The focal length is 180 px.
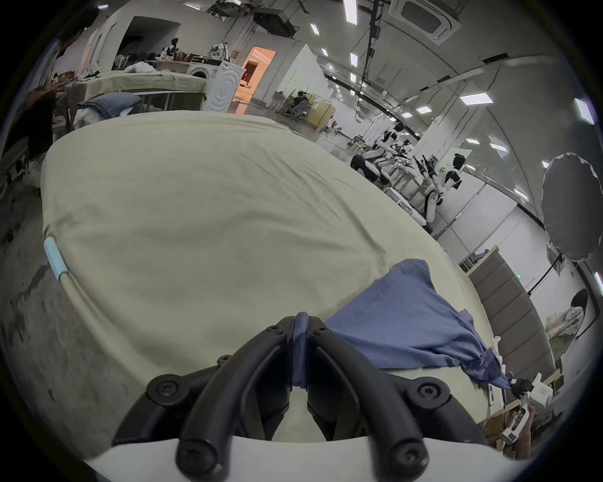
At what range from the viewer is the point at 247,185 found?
0.28 meters

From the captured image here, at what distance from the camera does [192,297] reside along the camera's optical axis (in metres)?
0.13

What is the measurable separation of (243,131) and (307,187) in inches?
12.77

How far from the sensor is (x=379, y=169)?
430.9 cm

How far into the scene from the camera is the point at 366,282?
256 millimetres

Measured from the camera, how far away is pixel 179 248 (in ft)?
0.48

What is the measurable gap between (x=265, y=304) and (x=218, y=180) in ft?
0.67

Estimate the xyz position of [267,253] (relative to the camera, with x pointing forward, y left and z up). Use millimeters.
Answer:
(202, 39, -14)

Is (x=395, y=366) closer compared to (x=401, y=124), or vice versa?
(x=395, y=366)

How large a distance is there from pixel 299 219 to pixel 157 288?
8.62 inches

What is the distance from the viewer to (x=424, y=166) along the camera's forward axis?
6.783 ft

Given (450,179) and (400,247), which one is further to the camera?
(450,179)

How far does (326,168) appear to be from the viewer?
24.23 inches

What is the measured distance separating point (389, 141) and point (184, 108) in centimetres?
360.6

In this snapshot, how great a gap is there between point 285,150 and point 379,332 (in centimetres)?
55.6

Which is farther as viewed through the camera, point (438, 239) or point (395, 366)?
point (438, 239)

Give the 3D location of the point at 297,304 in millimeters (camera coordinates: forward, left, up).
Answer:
(175, 4, -64)

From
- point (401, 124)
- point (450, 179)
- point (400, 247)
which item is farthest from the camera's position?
point (401, 124)

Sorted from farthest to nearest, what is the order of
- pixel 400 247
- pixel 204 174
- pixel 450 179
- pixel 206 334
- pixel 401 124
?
pixel 401 124 > pixel 450 179 > pixel 400 247 > pixel 204 174 > pixel 206 334

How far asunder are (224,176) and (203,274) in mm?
184

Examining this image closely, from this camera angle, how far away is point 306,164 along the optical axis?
1.713 feet

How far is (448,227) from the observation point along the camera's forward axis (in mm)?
2824

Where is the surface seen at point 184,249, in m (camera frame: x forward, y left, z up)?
(0.150, 0.114, -0.008)
